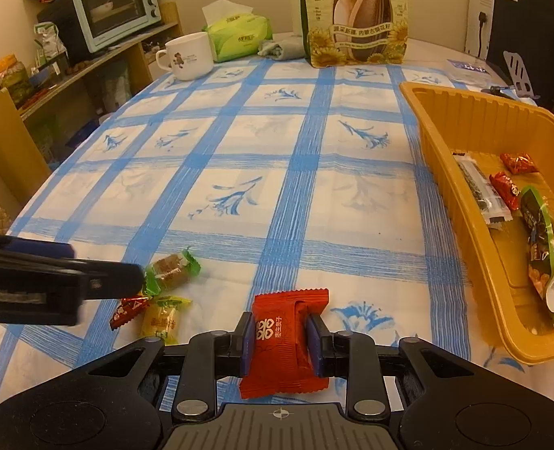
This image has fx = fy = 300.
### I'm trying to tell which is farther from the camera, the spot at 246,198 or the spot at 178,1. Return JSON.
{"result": "spot at 178,1"}

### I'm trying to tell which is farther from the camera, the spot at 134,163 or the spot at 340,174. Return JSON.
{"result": "spot at 134,163"}

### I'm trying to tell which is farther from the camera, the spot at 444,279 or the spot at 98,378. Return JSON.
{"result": "spot at 444,279"}

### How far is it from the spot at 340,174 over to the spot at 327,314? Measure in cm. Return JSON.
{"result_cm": 14.0}

